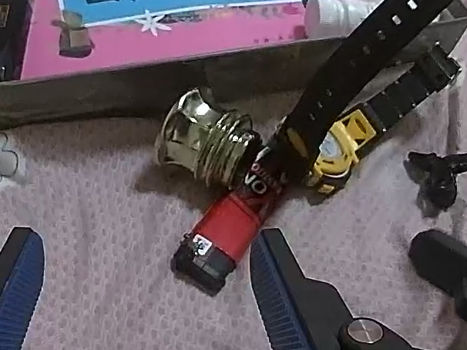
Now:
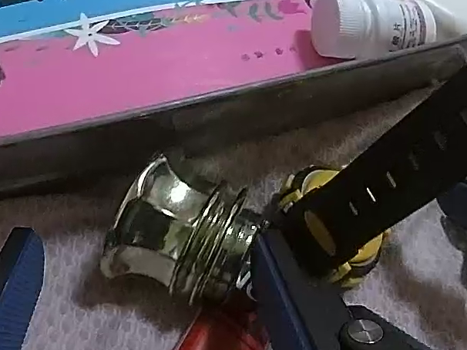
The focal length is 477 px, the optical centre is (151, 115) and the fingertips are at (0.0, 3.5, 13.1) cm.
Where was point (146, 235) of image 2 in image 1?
[181, 135]
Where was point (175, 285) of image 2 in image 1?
[197, 171]
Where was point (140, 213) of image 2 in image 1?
[178, 121]
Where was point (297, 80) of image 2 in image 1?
[291, 51]
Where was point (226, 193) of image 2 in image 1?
[234, 114]
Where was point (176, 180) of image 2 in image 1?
[202, 102]
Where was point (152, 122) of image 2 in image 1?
[190, 67]
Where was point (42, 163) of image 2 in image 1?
[121, 93]
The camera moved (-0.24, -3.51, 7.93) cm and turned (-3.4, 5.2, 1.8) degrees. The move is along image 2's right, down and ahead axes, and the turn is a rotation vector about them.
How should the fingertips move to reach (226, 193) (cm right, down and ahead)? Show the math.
In image 1: (234, 114)
Lens distortion: small
Corrected for the turn = (234, 114) rotated by (3.4, -5.2, -1.8) degrees = (190, 84)
Parallax in y = 84 - 193 = -109 px
Pixels from centre = 84 - 115 = -31 px
Depth = (focal length * move down - pixels from centre * move ahead) / parallax = (477 * (-3.51) - (-31) * 7.93) / (-109) = (-1674.27 - (-245.83)) / (-109) = -1428.44 / (-109) = 13.1 cm
Right of the camera = (x - centre x) * depth / focal length = (226 - 151) * 13.1 / 477 = 2.1 cm
Down from the camera = (y - centre y) * depth / focal length = (193 - 115) * 13.1 / 477 = 2.1 cm
From the fingertips = (right, down, depth) - fingertips = (2.1, 2.1, 13.1) - (0.0, 3.5, 13.1) = (2.1, -1.4, 0.0) cm
Between the fingers? maybe
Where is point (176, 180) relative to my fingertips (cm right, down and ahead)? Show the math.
In image 1: (202, 102)
Lens distortion: small
Corrected for the turn = (202, 102) rotated by (3.4, -5.2, -1.8) degrees = (158, 73)
Parallax in y = 73 - 180 = -107 px
Pixels from centre = 73 - 115 = -42 px
Depth = (focal length * move down - pixels from centre * move ahead) / parallax = (477 * (-3.51) - (-42) * 7.93) / (-107) = (-1674.27 - (-333.06)) / (-107) = -1341.21 / (-107) = 12.5 cm
Right of the camera = (x - centre x) * depth / focal length = (176 - 151) * 12.5 / 477 = 0.7 cm
Down from the camera = (y - centre y) * depth / focal length = (180 - 115) * 12.5 / 477 = 1.7 cm
From the fingertips = (right, down, depth) - fingertips = (0.7, 1.7, 12.5) - (0.0, 3.5, 13.1) = (0.7, -1.8, -0.6) cm
Between the fingers? no
